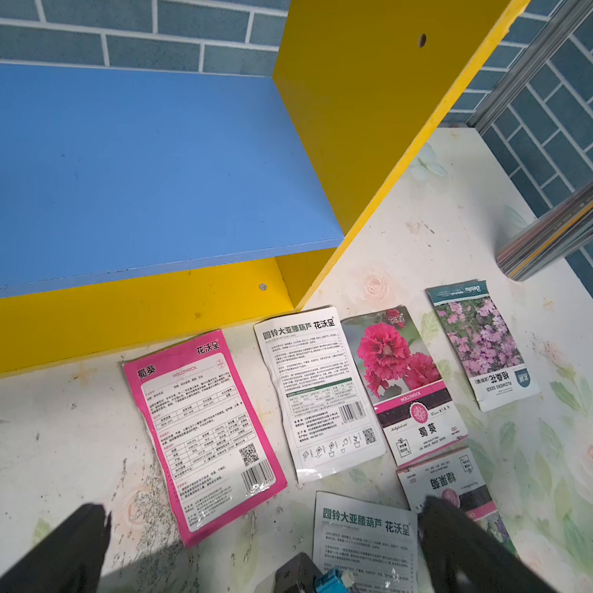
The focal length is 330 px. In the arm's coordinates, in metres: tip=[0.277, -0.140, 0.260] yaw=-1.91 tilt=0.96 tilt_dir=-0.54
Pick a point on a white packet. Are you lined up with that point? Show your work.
White packet: pixel (328, 418)
Going straight down, the gripper lands at: (191, 499)
Error right in the picture ≈ 0.144 m
Error up in the picture ≈ 0.074 m
Picture right, in the arm's axes = (cos(yaw), sin(yaw)) = (cos(-1.91), sin(-1.91)) = (-0.333, -0.943)
Picture up, in the arm's axes = (-sin(yaw), cos(yaw)) = (0.943, -0.333)
Move = error right * picture right + error up * picture up = 0.144 * (-0.333, -0.943) + 0.074 * (0.943, -0.333) = (0.022, -0.160) m
New position = tip + move = (0.277, -0.140) + (0.022, -0.160) = (0.299, -0.300) m
Length of the move = sqrt(0.022^2 + (-0.160)^2) = 0.162 m
Lined up (within 0.02 m)? 0.162 >= 0.02, so no
